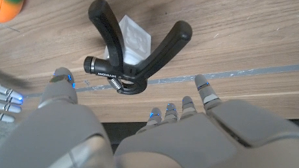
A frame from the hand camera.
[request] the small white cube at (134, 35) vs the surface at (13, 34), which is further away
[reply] surface at (13, 34)
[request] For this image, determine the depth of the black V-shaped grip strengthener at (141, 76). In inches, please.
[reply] 7.8
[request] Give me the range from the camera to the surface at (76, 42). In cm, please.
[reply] 25.3
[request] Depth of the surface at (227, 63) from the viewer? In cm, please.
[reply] 28.1
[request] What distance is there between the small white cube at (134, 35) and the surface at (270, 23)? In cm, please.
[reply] 18.9
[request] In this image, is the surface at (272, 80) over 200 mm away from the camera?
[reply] yes
